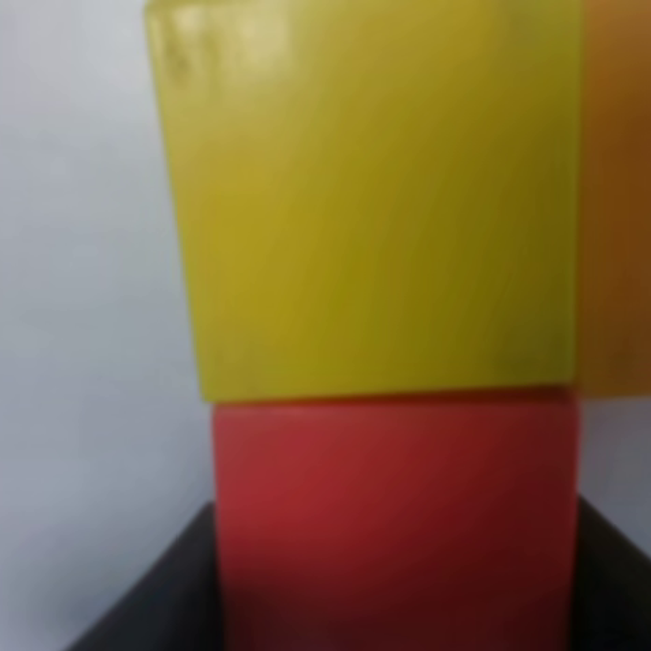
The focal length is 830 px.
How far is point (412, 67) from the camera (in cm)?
8.8
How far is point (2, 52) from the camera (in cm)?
12.9
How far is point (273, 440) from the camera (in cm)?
10.0
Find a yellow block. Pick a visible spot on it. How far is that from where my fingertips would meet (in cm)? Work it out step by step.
Where the fingertips would meet: pixel (372, 535), depth ≈ 12.0 cm
Yellow block: pixel (371, 153), depth ≈ 9.1 cm
Ahead = object depth - fingertip depth = 9.1 - 12.0 = -2.9 cm
Right of the fingertips ≈ -0.1 cm
Down from the fingertips ≈ -4.9 cm
Straight-line distance = √(ahead² + right² + down²) = √((-2.9)² + (-0.1)² + (-4.9)²) = 5.7 cm
